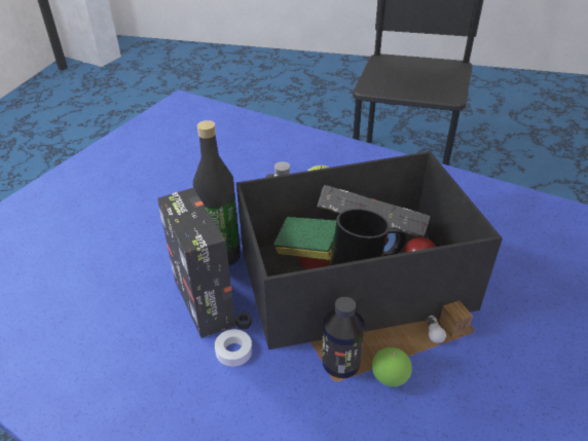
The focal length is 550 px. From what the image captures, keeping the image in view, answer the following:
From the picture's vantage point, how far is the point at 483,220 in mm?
923

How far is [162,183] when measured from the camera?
4.280 ft

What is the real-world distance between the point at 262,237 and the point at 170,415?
40.6 centimetres

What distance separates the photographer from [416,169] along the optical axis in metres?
1.095

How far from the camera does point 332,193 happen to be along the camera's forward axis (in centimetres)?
100.6

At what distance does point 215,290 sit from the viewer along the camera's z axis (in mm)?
891

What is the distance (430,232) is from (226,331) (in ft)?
1.526

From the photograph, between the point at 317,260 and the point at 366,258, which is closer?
the point at 366,258

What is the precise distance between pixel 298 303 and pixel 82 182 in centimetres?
72.6

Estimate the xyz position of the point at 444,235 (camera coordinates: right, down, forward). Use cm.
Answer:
(28.4, 3.0, 106.9)

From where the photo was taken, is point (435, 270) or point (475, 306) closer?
point (435, 270)

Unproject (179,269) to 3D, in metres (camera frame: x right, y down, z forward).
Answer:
(-0.199, 0.086, 0.934)

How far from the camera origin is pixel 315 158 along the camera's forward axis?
137.5 centimetres

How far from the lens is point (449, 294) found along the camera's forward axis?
37.32 inches

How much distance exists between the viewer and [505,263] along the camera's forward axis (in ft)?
3.566

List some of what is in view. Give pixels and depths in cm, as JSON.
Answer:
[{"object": "mug", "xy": [358, 245], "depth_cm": 87.5}, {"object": "box", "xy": [390, 212], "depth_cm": 100.8}]

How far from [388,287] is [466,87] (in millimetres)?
1604

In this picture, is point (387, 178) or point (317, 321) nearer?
point (317, 321)
